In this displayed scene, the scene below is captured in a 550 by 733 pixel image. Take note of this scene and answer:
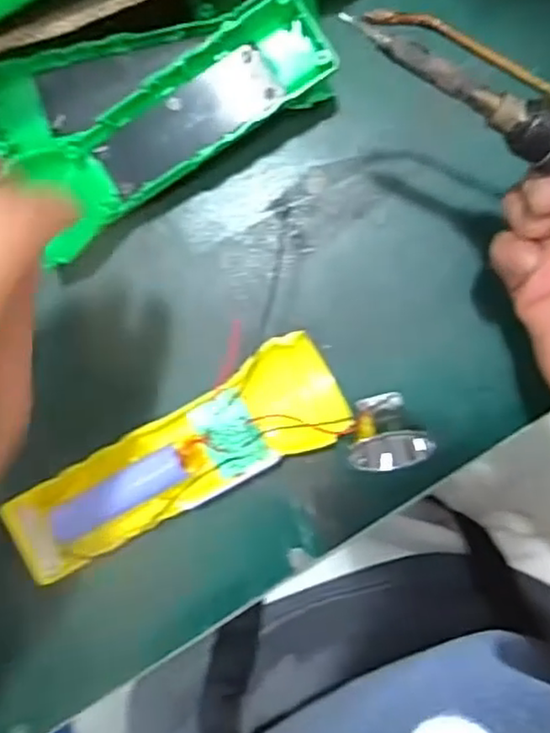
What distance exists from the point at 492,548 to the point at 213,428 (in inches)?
8.25

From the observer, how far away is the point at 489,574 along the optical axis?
1.283 ft

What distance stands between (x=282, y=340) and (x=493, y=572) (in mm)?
203

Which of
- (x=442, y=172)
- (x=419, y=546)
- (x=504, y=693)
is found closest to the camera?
(x=504, y=693)

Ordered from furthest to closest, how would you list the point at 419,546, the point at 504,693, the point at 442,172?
the point at 419,546, the point at 442,172, the point at 504,693

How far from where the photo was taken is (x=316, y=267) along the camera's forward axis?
32.9 cm

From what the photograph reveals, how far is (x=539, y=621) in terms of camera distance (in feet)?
1.20

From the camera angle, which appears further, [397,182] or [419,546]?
[419,546]

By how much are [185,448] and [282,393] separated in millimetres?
53

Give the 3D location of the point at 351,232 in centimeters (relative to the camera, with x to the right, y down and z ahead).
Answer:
(3.8, -6.6, 32.5)

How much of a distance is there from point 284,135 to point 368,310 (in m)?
0.10

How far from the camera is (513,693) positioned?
273 millimetres

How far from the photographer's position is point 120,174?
1.051 feet

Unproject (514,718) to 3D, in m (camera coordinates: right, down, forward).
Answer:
(0.094, 0.137, 0.262)

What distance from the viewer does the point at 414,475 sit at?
0.33m

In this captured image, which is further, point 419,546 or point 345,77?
point 419,546

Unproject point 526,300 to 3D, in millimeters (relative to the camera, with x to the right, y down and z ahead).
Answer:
(107, -28, 276)

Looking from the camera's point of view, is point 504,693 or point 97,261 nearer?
point 504,693

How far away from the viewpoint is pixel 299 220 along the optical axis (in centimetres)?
32.7

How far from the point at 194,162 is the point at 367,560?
27.2cm

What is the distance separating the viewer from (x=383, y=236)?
0.32 meters

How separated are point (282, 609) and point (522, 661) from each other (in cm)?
15.7

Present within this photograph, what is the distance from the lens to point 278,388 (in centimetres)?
31.9
